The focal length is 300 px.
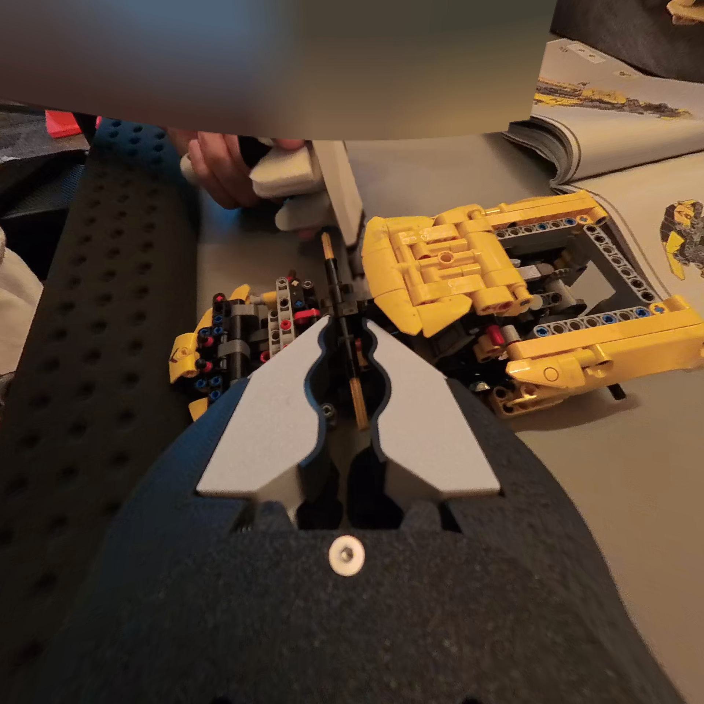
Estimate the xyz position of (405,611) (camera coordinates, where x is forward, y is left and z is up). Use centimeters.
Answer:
(4.3, -0.8, -3.8)

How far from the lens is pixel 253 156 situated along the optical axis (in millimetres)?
193

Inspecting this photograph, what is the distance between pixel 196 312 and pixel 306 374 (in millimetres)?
145

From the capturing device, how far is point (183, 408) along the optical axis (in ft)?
0.536

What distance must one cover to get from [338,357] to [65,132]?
8.386 feet

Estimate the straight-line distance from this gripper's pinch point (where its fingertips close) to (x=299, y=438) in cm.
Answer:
8.6

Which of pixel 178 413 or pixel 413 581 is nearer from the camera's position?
pixel 413 581

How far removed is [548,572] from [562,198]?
195 millimetres

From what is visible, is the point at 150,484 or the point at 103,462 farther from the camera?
the point at 103,462

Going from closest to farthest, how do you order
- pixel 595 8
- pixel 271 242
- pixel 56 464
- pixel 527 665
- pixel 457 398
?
pixel 527 665, pixel 457 398, pixel 56 464, pixel 271 242, pixel 595 8

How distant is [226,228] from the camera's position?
9.72 inches

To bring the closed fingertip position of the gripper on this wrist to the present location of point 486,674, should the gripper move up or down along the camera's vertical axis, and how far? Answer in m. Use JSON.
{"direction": "down", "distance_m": 0.057}

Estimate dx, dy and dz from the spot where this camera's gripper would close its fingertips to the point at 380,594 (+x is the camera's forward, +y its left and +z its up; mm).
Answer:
(-107, -5, -52)

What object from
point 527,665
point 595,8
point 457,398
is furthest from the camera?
point 595,8

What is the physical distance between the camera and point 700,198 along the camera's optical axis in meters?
0.211

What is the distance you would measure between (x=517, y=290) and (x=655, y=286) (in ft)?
0.484

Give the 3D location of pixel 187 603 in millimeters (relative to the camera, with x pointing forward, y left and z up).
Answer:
(44, 25, -38)

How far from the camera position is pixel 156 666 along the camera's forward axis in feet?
0.127

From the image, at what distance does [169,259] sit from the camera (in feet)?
0.681

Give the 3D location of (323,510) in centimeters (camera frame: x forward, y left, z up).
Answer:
(14.4, 1.4, -7.8)

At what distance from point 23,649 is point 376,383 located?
0.166m

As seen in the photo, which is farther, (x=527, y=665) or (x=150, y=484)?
(x=150, y=484)

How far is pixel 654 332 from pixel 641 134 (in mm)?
210

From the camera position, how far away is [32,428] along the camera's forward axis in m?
0.151

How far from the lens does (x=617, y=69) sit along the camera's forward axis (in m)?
0.327

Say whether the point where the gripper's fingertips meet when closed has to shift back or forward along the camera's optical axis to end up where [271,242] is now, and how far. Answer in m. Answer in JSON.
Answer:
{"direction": "forward", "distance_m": 0.084}

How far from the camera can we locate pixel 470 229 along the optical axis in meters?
0.135
